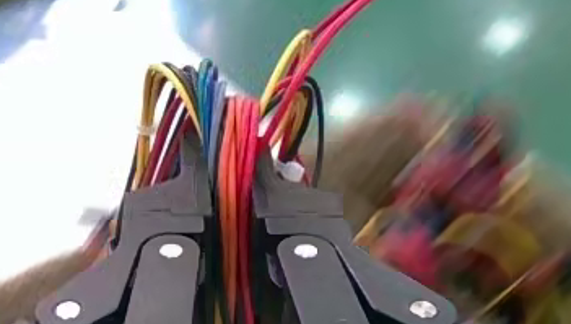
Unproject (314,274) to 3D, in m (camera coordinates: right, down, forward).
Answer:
(0.004, 0.017, 0.109)

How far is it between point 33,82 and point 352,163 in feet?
2.02

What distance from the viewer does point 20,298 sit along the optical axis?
1.125 feet

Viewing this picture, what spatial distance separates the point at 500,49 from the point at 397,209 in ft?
6.20

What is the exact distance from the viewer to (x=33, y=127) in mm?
826

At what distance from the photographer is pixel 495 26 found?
87.16 inches

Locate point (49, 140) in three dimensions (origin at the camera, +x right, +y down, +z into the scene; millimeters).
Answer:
(-278, -25, 805)

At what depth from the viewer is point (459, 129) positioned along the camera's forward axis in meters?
0.38

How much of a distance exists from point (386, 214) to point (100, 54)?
0.69 m

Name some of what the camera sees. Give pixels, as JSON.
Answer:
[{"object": "wires", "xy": [238, 201]}]

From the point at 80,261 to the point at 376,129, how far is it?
7.29 inches

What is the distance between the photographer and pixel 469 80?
201.9 centimetres

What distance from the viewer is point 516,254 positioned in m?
0.37

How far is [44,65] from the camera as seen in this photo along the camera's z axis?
932mm

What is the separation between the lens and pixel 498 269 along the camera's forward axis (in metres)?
0.36
